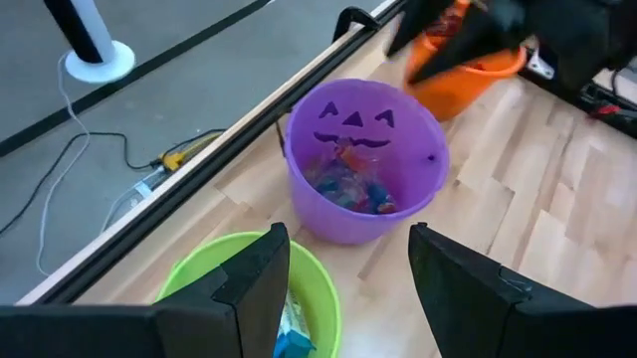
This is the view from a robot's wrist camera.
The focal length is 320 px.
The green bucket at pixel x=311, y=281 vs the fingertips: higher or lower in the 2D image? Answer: lower
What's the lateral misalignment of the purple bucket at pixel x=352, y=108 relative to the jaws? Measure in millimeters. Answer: 29 millimeters to the right
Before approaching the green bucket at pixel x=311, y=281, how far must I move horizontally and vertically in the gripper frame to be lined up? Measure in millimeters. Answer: 20 millimeters to the left, 135 millimeters down
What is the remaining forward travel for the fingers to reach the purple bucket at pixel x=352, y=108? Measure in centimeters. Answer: 32.1 centimeters
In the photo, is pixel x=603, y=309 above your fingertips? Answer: no
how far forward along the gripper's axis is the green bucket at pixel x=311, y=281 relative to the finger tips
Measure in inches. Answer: 6.1 inches
